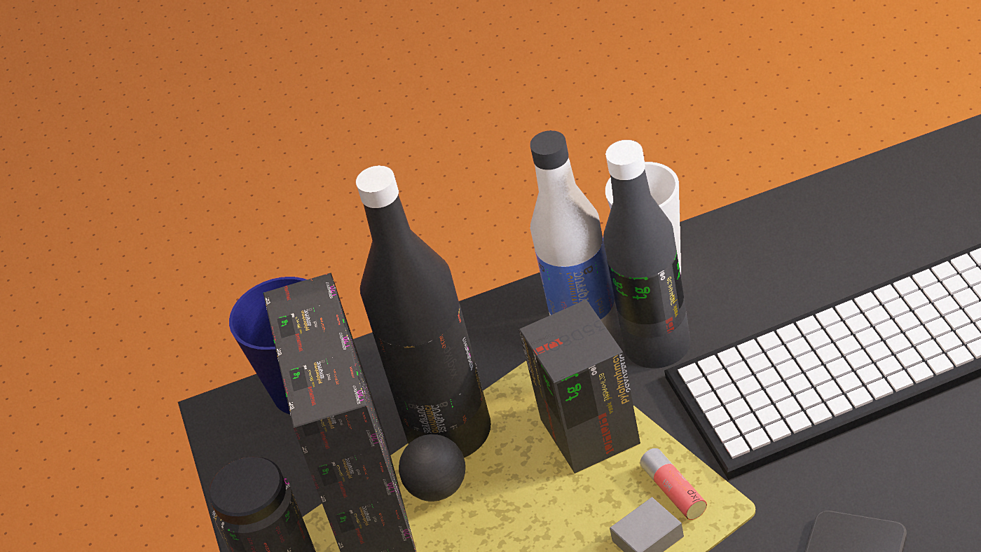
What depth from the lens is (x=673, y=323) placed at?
1731mm

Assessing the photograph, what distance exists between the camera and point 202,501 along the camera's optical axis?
2563 mm

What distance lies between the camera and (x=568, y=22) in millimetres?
3133

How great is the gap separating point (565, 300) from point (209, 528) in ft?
3.11

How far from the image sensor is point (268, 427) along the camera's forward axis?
179.5 cm

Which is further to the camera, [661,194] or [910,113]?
[910,113]

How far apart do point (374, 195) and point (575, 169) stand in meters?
1.37

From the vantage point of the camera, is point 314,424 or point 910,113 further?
point 910,113

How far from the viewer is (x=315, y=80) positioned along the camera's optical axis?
3.14 meters

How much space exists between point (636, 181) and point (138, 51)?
5.965ft

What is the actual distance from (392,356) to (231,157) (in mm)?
1461

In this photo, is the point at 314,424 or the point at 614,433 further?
the point at 614,433

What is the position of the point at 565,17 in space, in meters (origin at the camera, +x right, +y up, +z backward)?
(0.119, 0.408, -3.141)

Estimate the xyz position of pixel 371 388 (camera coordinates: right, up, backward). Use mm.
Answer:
(-108, -102, -1806)

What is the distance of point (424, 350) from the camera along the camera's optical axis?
1.63 m

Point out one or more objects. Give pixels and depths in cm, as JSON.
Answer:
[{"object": "box", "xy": [580, 385], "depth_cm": 162.4}]

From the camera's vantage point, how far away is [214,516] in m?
1.59

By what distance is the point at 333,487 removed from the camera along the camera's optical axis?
1550 mm
